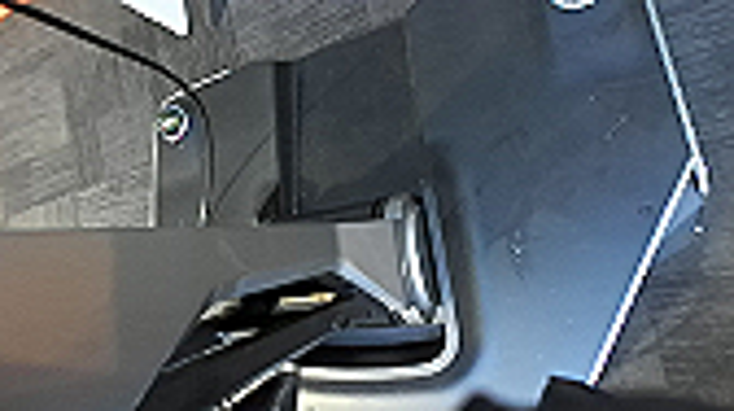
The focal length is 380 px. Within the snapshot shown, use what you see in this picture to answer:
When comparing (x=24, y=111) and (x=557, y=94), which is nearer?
(x=557, y=94)

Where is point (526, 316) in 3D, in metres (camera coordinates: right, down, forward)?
(0.159, 0.101, 0.356)

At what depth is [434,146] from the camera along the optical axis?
1.364 feet

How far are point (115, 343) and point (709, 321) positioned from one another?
735 mm

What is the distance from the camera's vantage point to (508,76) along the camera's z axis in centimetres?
39.6

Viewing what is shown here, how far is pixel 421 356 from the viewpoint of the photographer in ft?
1.27

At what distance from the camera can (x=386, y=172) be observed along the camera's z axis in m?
0.46

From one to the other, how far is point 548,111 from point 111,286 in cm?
39.0

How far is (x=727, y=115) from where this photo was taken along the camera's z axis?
0.53 metres

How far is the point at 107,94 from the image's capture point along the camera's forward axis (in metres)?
0.99

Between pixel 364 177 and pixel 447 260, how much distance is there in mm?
149

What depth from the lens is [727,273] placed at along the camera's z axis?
54.0 centimetres

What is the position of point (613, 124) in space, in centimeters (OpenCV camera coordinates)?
(23.8, -7.8, 35.2)

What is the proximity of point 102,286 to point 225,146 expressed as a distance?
0.45 m

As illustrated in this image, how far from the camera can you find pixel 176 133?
565 mm

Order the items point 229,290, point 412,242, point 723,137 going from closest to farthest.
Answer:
point 229,290 < point 412,242 < point 723,137

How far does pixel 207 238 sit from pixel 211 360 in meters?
0.05

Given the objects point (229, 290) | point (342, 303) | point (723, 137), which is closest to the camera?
point (229, 290)

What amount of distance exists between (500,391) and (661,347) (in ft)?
1.27

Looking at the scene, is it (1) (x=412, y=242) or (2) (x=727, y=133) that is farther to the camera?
(2) (x=727, y=133)

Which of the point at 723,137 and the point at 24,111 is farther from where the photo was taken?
the point at 24,111

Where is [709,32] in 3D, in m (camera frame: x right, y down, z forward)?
(0.506, -0.252, 0.542)

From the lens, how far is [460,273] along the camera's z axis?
38.4 centimetres
